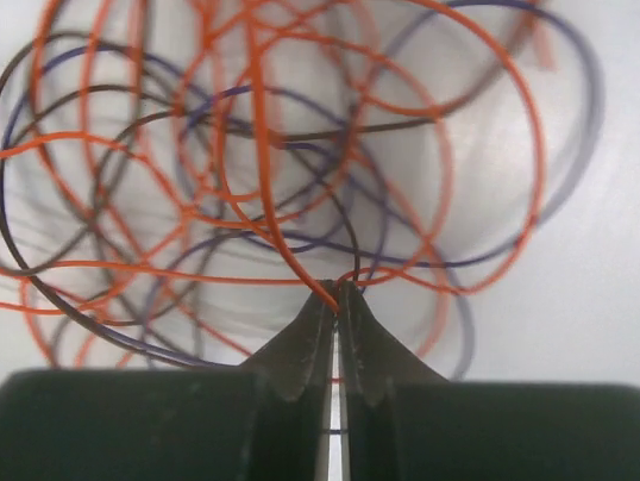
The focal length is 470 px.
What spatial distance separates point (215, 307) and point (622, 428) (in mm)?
154

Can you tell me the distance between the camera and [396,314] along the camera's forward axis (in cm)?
16.5

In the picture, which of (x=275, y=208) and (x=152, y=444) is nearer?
(x=152, y=444)

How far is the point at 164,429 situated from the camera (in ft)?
0.10

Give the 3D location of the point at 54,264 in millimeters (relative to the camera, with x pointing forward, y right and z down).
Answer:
(173, -97, 9)

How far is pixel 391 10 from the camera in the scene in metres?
0.14

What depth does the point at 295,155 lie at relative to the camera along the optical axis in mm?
151

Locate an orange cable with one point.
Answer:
[268, 197]

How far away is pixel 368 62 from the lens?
14.0 cm

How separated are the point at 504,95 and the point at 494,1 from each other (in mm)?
27

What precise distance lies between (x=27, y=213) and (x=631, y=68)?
0.20 meters

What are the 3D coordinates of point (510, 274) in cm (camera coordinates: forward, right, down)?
(15.6, 6.5, 1.2)

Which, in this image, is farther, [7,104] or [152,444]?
[7,104]

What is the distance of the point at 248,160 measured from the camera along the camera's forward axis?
0.15 metres

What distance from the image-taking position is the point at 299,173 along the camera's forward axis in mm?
153

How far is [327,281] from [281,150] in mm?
46

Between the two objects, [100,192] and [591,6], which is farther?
[100,192]

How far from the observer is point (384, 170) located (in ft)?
0.49
